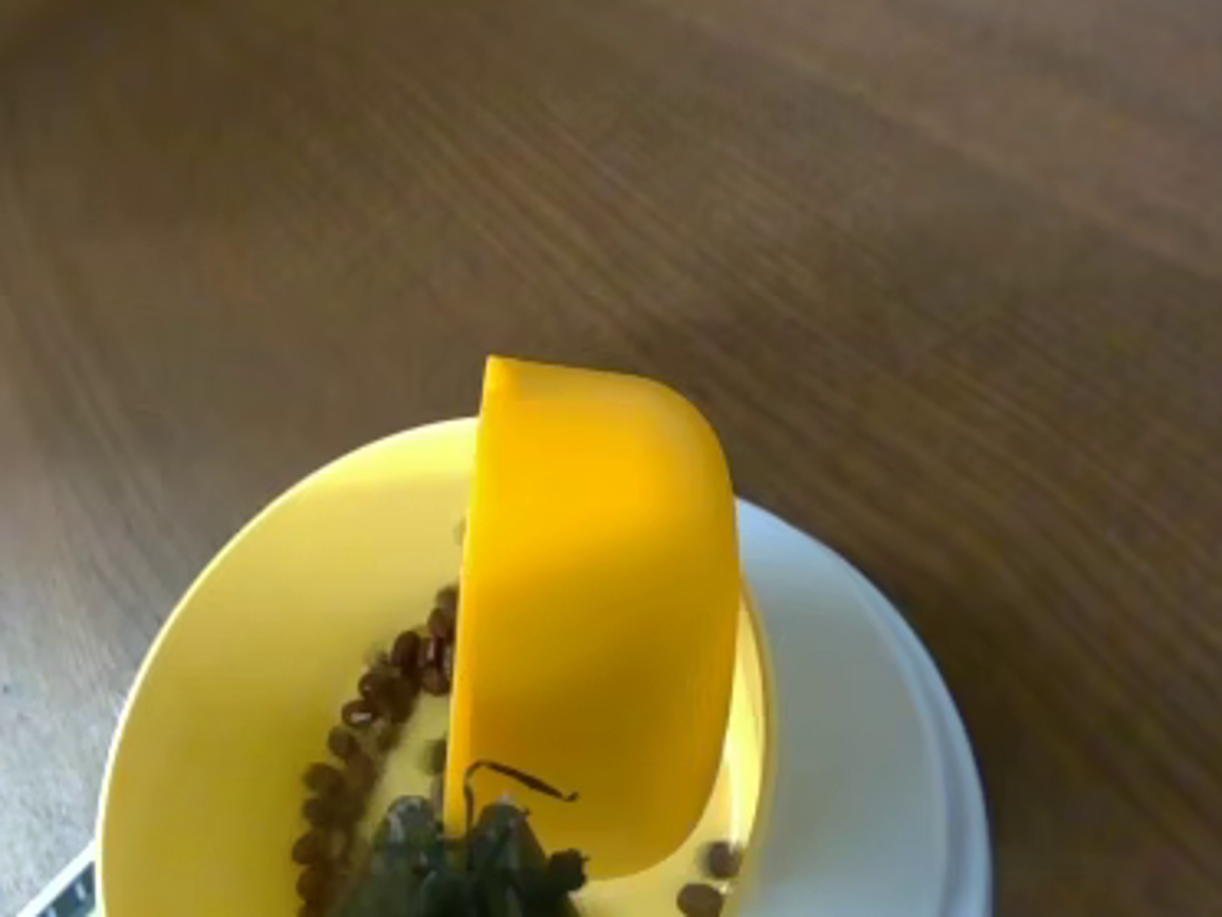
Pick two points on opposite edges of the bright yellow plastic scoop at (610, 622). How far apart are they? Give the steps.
True span ≈ 2.9 cm
Opposite edges: (462, 609), (733, 633)
Span in the image = √((733 − 462)² + (633 − 609)²) = 272 px
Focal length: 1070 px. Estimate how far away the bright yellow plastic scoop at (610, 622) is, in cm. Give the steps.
Depth = focal length × true span / span in the image = 1070 × 2.9 / 272 = 11.4 cm
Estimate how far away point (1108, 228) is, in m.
0.259
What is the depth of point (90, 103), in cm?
54.2
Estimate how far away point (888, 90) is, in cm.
31.4
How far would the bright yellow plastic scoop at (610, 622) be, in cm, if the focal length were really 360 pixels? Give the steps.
Depth = focal length × true span / span in the image = 360 × 2.9 / 272 = 3.8 cm
